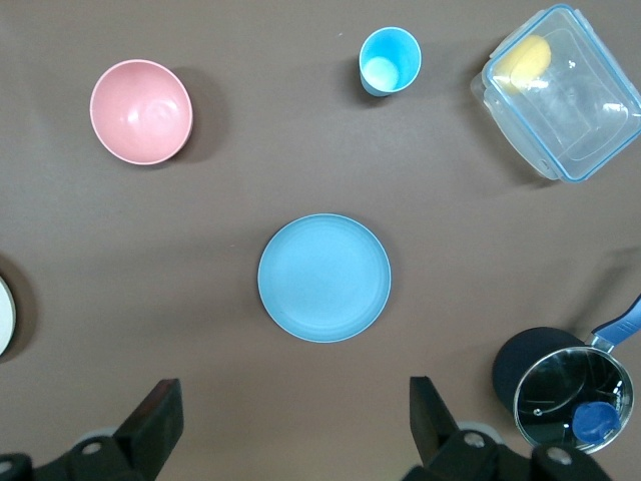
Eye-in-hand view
Input: Gripper pointing at the blue plate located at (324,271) with under 2 centimeters of offset from its axis? Reply YES or NO.
Output: NO.
Input: What's the forward offset of the blue plate from the fingertips along the tool axis, in cm? No need to be exact. Just the number.
Output: 43
